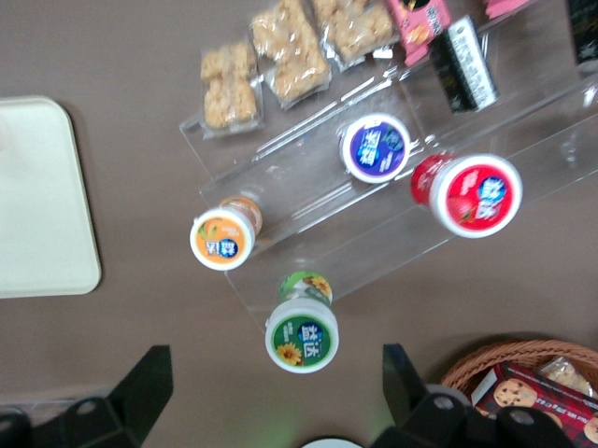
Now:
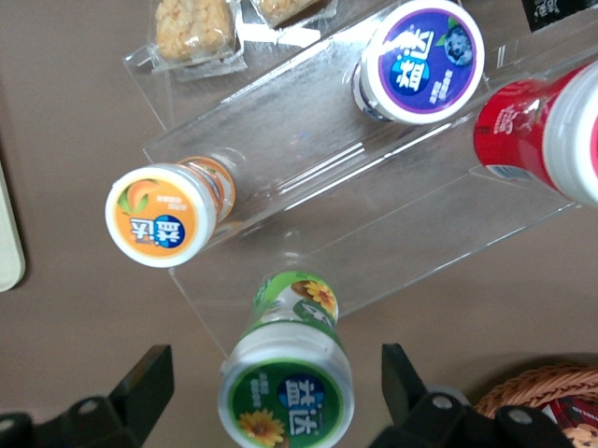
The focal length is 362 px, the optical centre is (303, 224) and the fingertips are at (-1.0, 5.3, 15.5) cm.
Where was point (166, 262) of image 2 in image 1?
[226, 267]
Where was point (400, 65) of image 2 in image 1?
[361, 151]
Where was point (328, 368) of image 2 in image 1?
[324, 320]
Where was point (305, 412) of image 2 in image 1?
[312, 343]
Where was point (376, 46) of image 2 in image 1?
[348, 138]
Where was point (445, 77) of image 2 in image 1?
[387, 157]
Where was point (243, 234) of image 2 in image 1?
[271, 248]
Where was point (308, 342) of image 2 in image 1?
[313, 306]
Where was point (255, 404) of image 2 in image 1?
[285, 340]
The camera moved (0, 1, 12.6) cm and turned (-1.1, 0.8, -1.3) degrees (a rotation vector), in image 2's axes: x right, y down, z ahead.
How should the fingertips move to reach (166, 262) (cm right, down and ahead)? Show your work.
Match in image 1: (226, 267)
Lens distortion: small
Corrected for the turn = (226, 267) rotated by (1.1, -0.8, 1.3) degrees = (220, 258)
Shift in x = 220 - 166 = 54 px
Pixels from centre = 220 - 303 = -83 px
Depth = (focal length * move right - pixels from centre * move ahead) / shift = (362 * 0 - (-83) * 12.6) / 54 = (0 - (-1045.8)) / 54 = 1045.8 / 54 = 19.4 cm
Right of the camera = (x - centre x) * depth / focal length = (166 - 303) * 19.4 / 362 = -7.3 cm
Down from the camera = (y - centre y) * depth / focal length = (262 - 224) * 19.4 / 362 = 2.0 cm
Offset = (right, down, depth) - fingertips = (-7.3, 2.0, 19.4) - (-1.0, 5.3, 15.5) = (-6.3, -3.3, 3.9) cm
Between the fingers? no
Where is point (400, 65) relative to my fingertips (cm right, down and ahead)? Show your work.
Match in image 1: (361, 151)
Lens distortion: small
Corrected for the turn = (361, 151) rotated by (1.1, -0.8, 1.3) degrees = (358, 145)
Shift in y = 145 - 65 = 80 px
Pixels from centre = 145 - 224 = -79 px
Depth = (focal length * move down - pixels from centre * move ahead) / shift = (362 * 1 - (-79) * 12.6) / 80 = (362 - (-995.4)) / 80 = 1357.4 / 80 = 17.0 cm
Right of the camera = (x - centre x) * depth / focal length = (400 - 303) * 17.0 / 362 = 4.6 cm
Down from the camera = (y - centre y) * depth / focal length = (65 - 224) * 17.0 / 362 = -7.5 cm
Offset = (right, down, depth) - fingertips = (4.6, -7.5, 17.0) - (-1.0, 5.3, 15.5) = (5.6, -12.8, 1.5) cm
Between the fingers? no
